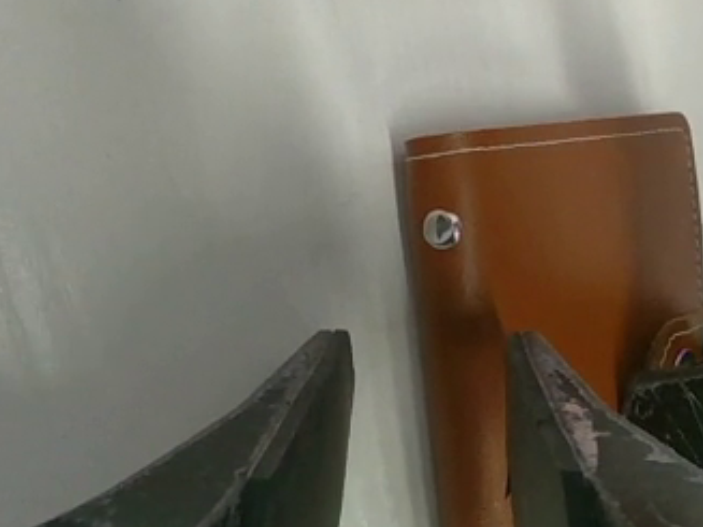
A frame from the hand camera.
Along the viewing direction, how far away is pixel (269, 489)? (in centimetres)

9 cm

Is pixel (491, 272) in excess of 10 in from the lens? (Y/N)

N

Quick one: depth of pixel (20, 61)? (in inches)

5 in

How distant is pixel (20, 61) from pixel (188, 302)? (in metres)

0.04 m

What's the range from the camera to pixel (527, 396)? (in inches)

5 in

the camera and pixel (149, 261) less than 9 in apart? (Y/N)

Y

